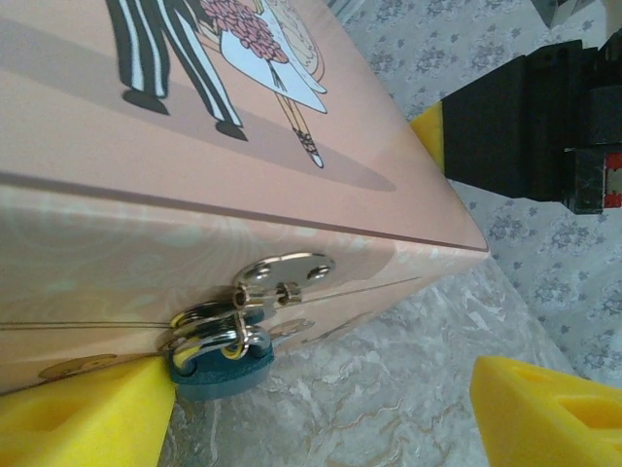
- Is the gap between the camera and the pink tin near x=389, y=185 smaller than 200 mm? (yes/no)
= Yes
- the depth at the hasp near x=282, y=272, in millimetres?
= 68
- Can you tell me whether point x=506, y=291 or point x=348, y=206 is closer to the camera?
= point x=348, y=206
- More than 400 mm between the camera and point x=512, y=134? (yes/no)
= No
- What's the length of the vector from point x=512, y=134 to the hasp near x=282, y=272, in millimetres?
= 140
